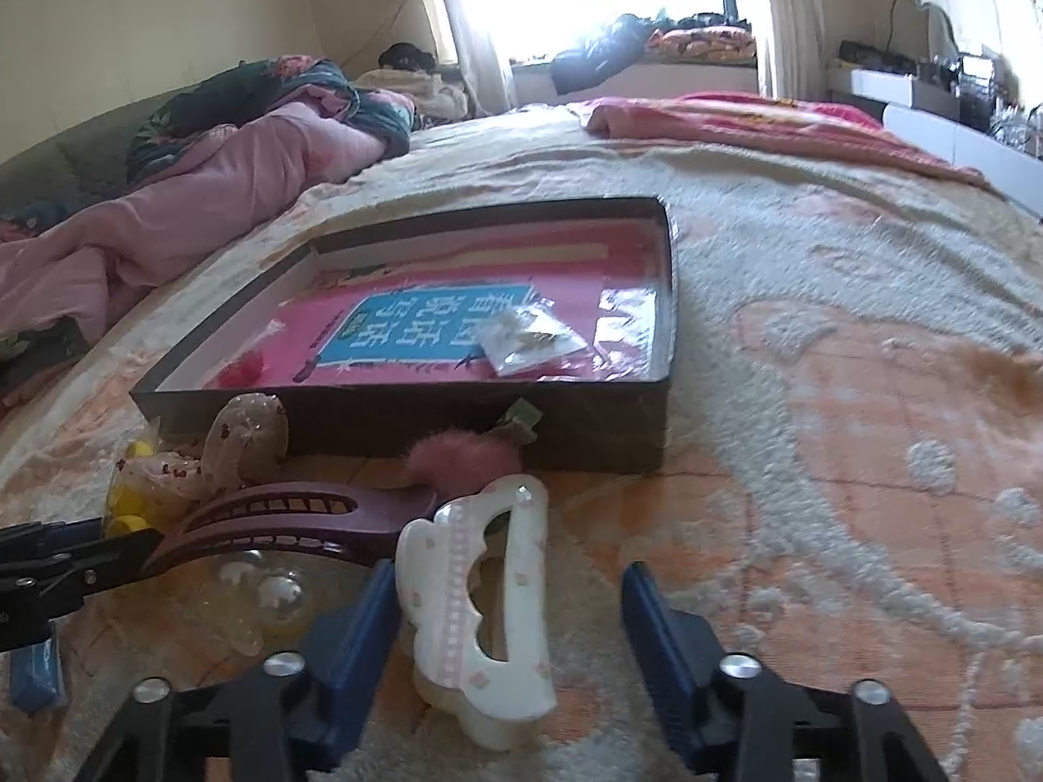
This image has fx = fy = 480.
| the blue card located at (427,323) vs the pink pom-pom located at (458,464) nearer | The pink pom-pom |
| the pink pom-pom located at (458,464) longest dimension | 34 mm |
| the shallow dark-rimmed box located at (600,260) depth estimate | 301 mm |
